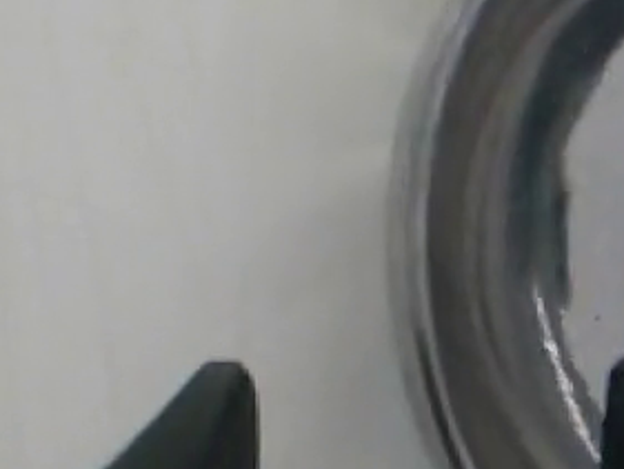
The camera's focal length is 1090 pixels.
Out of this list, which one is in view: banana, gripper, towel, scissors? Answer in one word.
Gripper
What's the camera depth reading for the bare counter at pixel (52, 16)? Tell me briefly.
19.6 centimeters, roughly.
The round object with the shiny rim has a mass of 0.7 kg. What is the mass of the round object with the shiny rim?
The round object has a mass of 0.7 kg.
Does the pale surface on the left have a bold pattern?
No, it looks mostly plain, with only faint, soft streaks.
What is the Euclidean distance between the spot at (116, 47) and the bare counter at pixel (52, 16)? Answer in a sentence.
My estimate is 1.2 centimeters.
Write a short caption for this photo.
Round shiny object on a pale surface
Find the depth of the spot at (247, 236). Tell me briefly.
About 20.0 centimeters.
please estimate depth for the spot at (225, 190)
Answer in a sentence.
The depth is 19.9 centimeters.
